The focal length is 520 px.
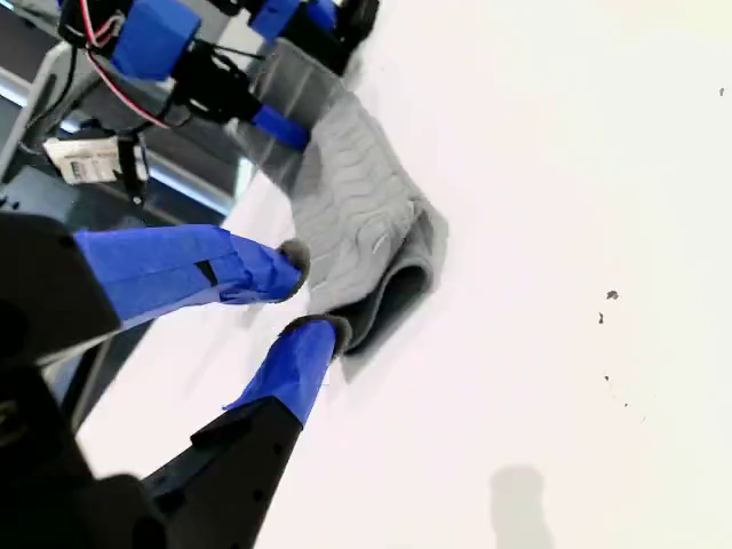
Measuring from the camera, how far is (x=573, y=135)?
0.732 feet

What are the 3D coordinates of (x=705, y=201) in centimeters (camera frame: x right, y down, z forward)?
(10.4, -2.2, 16.2)

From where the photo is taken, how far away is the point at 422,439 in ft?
0.68

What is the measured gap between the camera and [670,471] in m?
0.14

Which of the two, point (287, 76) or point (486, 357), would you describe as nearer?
point (486, 357)

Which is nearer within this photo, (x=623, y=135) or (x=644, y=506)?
(x=644, y=506)

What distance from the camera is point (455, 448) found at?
0.632 ft

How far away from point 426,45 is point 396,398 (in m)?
0.30

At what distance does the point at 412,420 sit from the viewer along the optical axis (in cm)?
21.8

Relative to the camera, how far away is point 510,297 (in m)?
0.21

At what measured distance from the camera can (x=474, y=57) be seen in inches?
13.15

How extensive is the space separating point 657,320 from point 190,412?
377mm

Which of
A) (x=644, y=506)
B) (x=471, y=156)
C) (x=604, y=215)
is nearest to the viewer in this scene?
(x=644, y=506)

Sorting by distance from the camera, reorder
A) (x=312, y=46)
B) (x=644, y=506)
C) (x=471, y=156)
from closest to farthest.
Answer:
(x=644, y=506)
(x=471, y=156)
(x=312, y=46)

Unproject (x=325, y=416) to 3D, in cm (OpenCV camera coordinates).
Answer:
(-2.4, 7.5, 27.2)

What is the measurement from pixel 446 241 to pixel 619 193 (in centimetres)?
8.9

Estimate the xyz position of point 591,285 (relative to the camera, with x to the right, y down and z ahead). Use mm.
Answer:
(77, 4, 180)

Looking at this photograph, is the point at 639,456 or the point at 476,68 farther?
the point at 476,68

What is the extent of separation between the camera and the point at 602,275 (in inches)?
7.03

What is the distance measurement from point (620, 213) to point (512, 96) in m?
0.12

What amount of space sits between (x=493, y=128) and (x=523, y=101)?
20 mm

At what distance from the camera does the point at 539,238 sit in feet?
0.69
